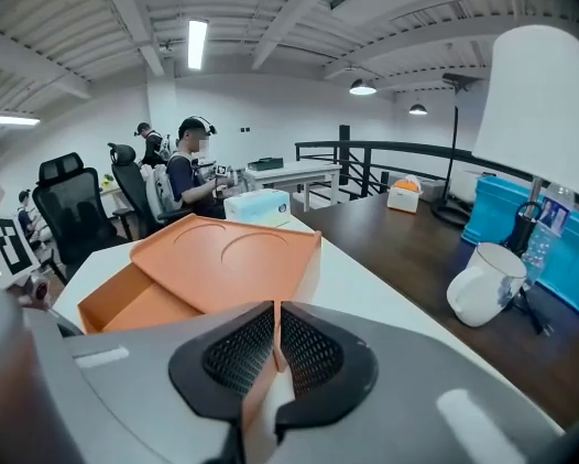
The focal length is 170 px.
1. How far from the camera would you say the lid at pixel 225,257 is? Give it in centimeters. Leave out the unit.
19.2
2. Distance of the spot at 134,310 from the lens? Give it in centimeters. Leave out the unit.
17.5
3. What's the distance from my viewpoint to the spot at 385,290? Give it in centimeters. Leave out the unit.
22.4
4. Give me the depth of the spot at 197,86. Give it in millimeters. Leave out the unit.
2447
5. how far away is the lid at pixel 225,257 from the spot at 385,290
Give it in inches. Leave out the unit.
9.0
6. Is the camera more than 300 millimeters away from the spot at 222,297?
no
